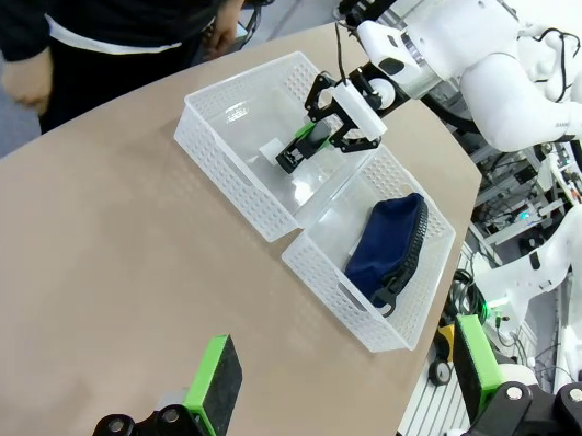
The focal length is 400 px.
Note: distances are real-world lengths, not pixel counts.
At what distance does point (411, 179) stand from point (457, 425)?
0.57 m

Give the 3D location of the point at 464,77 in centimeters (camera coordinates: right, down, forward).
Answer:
(22.6, -18.6, 46.6)

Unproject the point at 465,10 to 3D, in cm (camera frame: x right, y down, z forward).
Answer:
(20.5, -24.8, 39.6)

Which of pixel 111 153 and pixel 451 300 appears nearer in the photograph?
pixel 111 153

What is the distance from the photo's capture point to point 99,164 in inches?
16.93

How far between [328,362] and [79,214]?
1.147 ft

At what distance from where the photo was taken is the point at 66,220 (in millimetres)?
379

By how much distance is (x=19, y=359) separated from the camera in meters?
0.29

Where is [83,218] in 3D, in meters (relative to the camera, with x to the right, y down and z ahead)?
(-0.225, 0.000, 0.392)

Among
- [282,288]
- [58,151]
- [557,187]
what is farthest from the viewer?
[557,187]

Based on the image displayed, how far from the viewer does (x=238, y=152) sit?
0.56 metres

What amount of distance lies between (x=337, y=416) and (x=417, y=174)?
0.56 metres

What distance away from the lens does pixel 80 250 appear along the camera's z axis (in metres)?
0.38

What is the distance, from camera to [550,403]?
8.2 centimetres

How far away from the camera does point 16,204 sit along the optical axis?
0.35m

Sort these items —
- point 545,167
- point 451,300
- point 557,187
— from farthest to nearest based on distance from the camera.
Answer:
point 557,187, point 545,167, point 451,300

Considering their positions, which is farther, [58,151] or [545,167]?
[545,167]

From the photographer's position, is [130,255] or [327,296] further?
[327,296]

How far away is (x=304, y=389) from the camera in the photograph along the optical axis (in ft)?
1.47

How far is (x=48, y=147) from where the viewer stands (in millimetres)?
399

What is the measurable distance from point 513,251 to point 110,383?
130.67 inches

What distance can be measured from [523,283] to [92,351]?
0.95 metres

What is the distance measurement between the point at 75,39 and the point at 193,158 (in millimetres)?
308
